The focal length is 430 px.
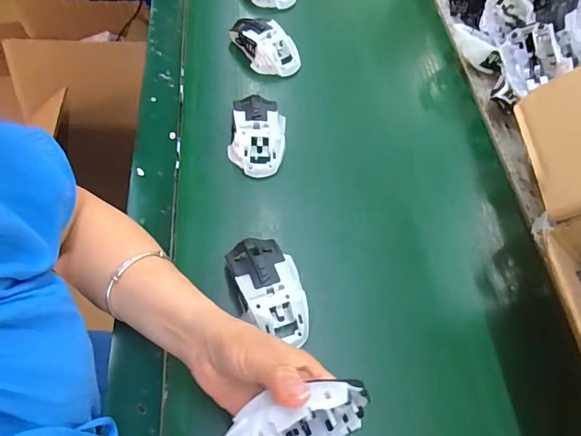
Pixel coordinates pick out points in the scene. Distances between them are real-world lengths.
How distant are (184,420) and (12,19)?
1.371 m

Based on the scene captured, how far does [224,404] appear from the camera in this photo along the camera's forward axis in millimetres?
325

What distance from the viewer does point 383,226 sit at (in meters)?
0.491

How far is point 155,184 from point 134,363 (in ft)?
0.646

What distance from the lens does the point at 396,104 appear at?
1.937 ft

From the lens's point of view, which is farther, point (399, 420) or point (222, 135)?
point (222, 135)

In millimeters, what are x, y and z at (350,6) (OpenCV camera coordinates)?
(117, -413, 846)

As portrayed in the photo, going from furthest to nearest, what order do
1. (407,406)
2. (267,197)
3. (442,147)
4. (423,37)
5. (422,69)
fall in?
(423,37) > (422,69) > (442,147) > (267,197) > (407,406)

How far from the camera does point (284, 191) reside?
506 millimetres

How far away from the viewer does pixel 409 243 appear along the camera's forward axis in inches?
18.89

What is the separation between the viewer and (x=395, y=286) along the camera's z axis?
45.8 centimetres

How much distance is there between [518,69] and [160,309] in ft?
1.768

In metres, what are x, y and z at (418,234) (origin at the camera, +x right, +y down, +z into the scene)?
(0.143, 0.018, 0.484)

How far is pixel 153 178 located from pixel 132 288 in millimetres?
167

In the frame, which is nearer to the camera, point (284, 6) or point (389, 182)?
point (389, 182)

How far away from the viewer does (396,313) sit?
44.5cm

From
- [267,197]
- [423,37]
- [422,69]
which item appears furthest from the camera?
[423,37]

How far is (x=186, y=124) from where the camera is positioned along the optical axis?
0.525 metres

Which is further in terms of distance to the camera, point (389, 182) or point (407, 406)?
point (389, 182)

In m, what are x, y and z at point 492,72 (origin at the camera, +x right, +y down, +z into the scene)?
(0.279, -0.201, 0.603)

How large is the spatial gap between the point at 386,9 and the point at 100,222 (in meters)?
0.682

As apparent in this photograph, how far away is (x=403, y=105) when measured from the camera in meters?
0.593

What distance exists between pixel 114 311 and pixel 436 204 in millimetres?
362
